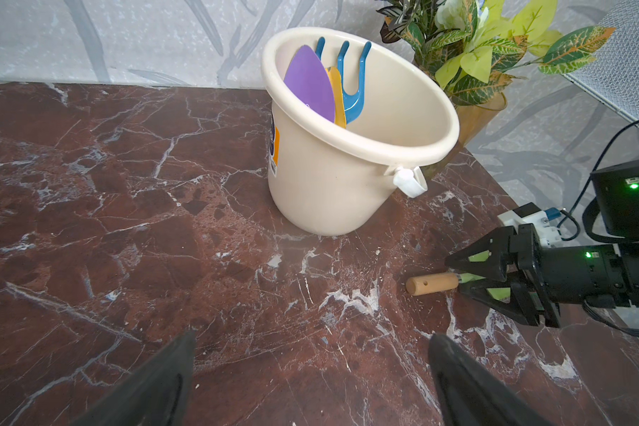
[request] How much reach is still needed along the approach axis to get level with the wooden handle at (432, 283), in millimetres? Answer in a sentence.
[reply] The fingertips would come level with the wooden handle at (432, 283) after a forward move of 189 millimetres.
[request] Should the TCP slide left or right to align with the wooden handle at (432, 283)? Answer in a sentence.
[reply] Relative to my fingers, the wooden handle at (432, 283) is on my right.
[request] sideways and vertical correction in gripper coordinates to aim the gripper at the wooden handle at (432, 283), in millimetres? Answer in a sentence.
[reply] To center the wooden handle at (432, 283) on the tool axis, the gripper moves 170 millimetres right and 143 millimetres down.
